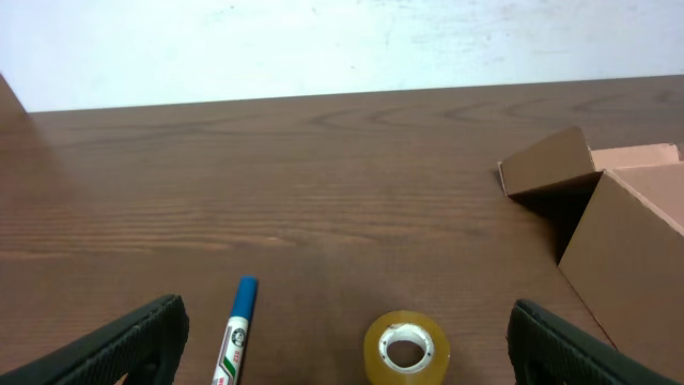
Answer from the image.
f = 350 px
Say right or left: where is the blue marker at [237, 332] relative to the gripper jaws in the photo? left
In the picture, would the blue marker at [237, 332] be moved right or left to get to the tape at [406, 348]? right
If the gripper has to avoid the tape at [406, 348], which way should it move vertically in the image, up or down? up
